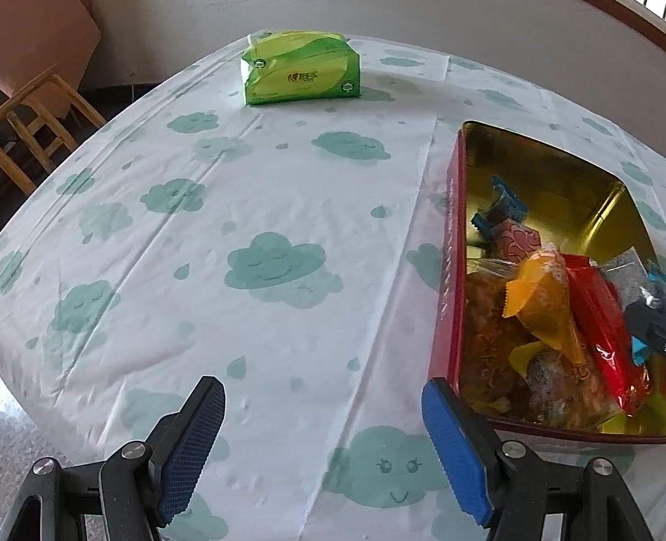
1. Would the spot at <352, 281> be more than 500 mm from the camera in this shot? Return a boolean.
False
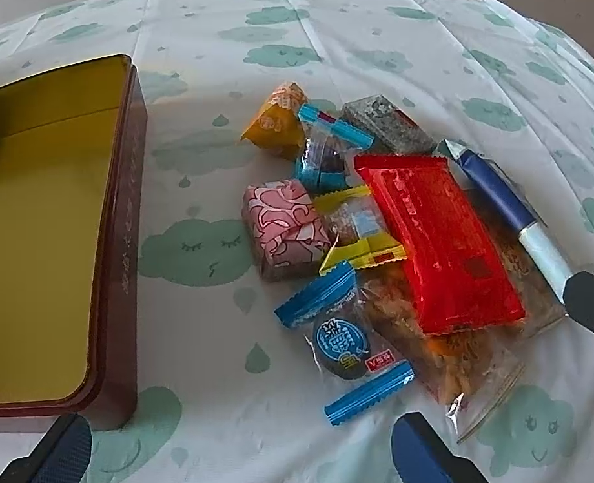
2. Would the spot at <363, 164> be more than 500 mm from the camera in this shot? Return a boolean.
False
